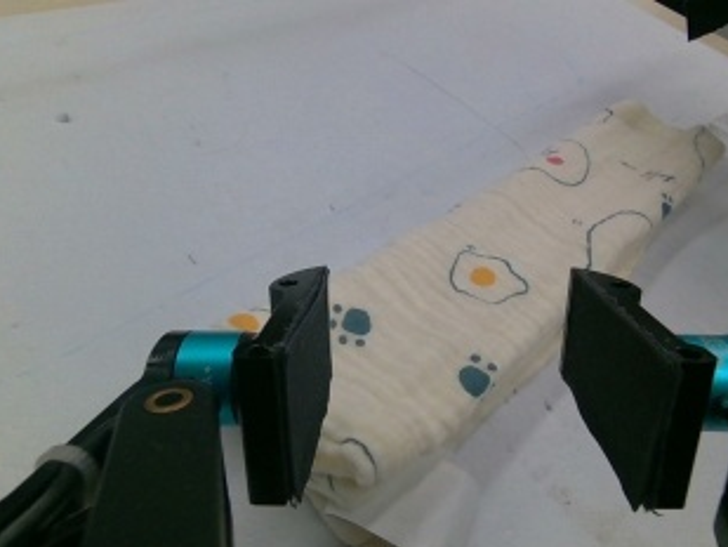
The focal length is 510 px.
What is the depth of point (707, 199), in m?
0.309
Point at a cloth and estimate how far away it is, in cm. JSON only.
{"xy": [448, 307], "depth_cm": 18.0}
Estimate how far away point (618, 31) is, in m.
0.451
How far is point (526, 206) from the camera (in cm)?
22.7
